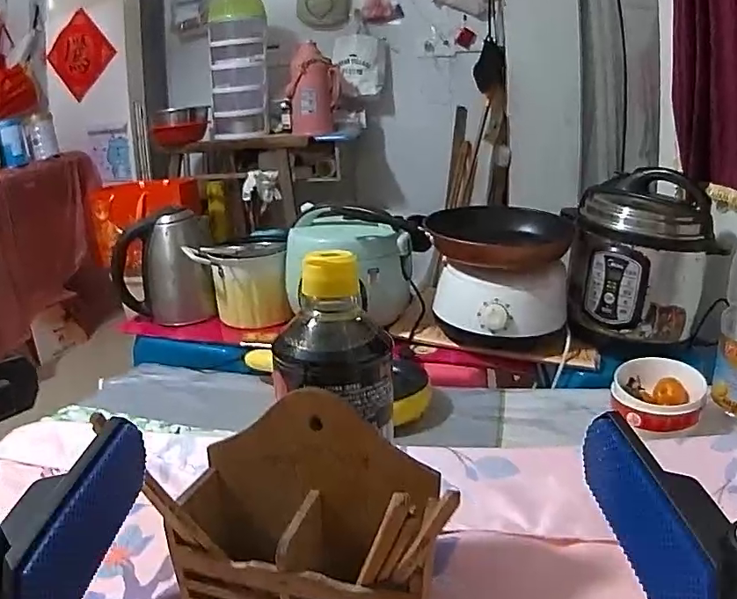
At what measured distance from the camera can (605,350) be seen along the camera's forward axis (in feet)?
2.712

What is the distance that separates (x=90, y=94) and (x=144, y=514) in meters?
2.283

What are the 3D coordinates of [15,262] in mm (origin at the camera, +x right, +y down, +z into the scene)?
(-1210, -110, 1570)

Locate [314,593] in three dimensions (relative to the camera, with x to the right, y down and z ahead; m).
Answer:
(-0.028, 0.157, 0.257)

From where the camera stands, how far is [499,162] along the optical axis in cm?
216.4

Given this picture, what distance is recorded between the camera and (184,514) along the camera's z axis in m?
0.263

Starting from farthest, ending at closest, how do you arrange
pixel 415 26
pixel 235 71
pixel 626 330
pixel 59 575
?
1. pixel 415 26
2. pixel 235 71
3. pixel 626 330
4. pixel 59 575

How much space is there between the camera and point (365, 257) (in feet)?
2.855

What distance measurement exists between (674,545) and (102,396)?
817mm

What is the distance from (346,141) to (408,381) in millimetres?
1647

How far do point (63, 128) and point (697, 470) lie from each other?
8.825 ft

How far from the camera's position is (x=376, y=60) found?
2.153 m

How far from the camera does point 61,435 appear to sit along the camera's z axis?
0.579 meters

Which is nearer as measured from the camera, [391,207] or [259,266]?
[259,266]

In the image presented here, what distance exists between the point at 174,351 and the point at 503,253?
0.610 meters

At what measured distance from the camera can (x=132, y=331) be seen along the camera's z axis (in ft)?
3.295

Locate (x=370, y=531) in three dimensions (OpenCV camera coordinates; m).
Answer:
(0.001, 0.140, 0.306)

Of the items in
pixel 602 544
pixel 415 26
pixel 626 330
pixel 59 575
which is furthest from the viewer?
pixel 415 26

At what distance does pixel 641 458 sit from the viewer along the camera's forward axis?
9.2cm

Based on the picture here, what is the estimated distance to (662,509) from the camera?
0.080m

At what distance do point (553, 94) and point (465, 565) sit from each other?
2.007 meters

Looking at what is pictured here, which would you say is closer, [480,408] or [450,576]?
[450,576]

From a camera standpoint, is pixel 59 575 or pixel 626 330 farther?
pixel 626 330
